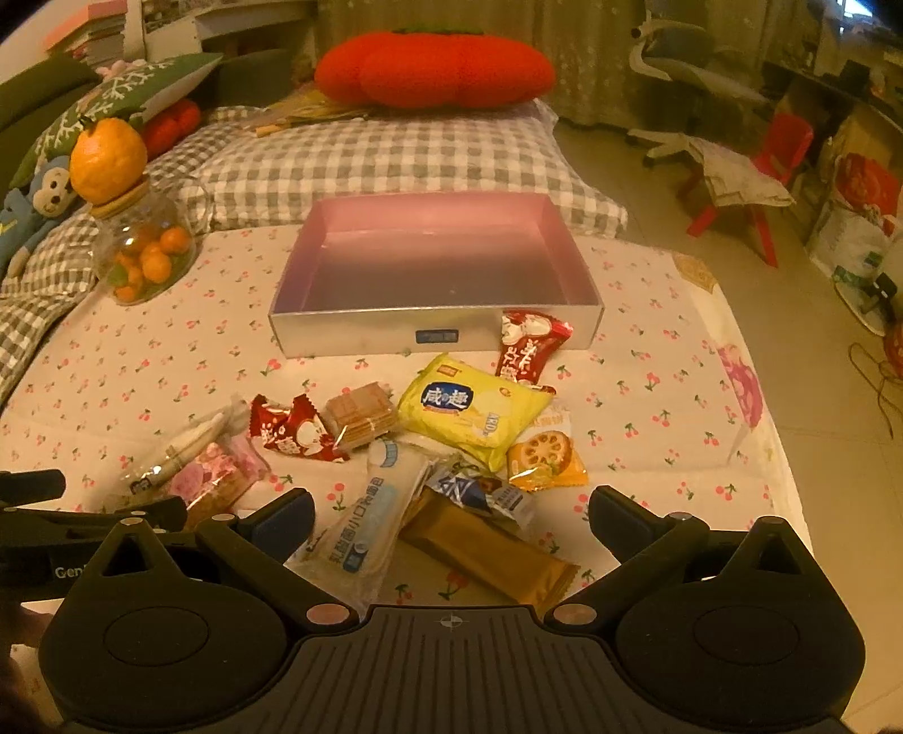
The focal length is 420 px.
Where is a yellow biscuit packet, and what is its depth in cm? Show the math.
Position in the image: (456, 403)
Edge pixels: (452, 445), (488, 374)
Span in pixels = √((488 − 452)² + (445 − 374)²) = 80 px
True span ≈ 5.4 cm
Distance = focal length × true span / span in pixels = 420 × 5.4 / 80 = 28.4 cm
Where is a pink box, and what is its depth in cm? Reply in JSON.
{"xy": [384, 274], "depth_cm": 39.5}
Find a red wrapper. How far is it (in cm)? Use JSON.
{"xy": [293, 432], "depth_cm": 24.7}
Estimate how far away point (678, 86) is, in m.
1.332
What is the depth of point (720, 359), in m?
0.336
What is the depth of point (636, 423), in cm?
29.0
